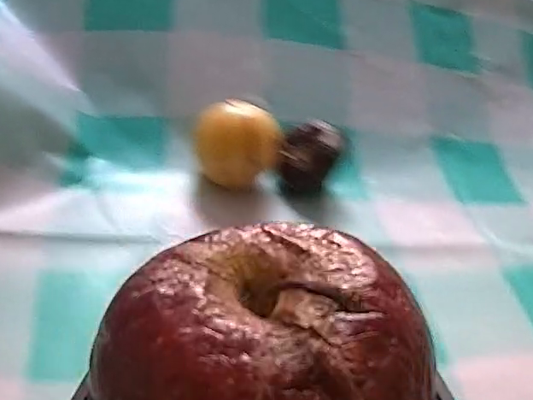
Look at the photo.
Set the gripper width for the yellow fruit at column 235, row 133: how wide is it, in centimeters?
4.4 cm
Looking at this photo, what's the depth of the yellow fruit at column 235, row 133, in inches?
10.1 in
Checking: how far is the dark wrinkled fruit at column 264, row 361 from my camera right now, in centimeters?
7.2 cm
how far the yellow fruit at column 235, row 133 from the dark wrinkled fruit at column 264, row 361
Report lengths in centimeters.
19.8 cm
